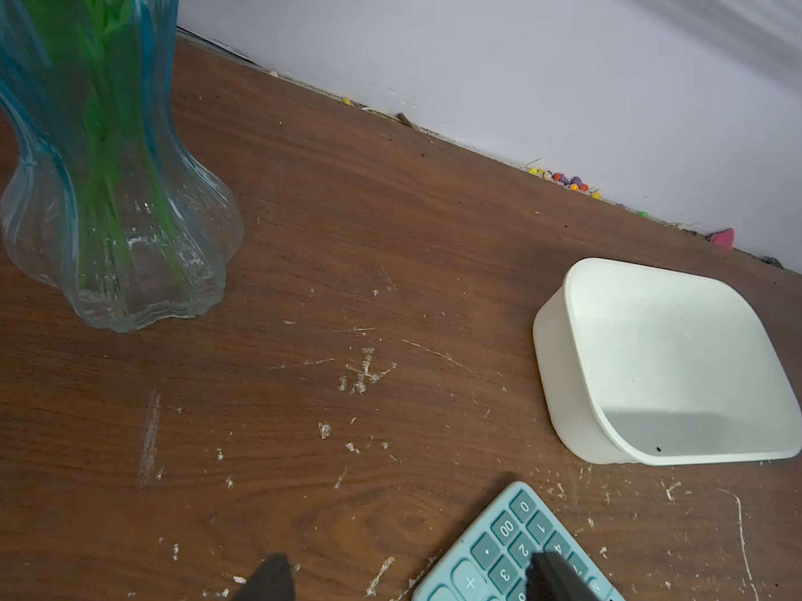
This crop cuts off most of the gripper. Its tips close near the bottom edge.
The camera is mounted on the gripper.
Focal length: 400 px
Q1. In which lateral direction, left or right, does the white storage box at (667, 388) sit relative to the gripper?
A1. right

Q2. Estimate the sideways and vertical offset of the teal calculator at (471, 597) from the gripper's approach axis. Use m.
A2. 0.040 metres right; 0.152 metres down

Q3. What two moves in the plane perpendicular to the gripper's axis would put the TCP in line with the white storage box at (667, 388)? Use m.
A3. 0.258 metres right; 0.123 metres down

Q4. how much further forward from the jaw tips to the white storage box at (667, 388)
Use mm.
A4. roughly 271 millimetres

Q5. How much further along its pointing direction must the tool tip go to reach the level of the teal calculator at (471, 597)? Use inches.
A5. roughly 3.6 inches

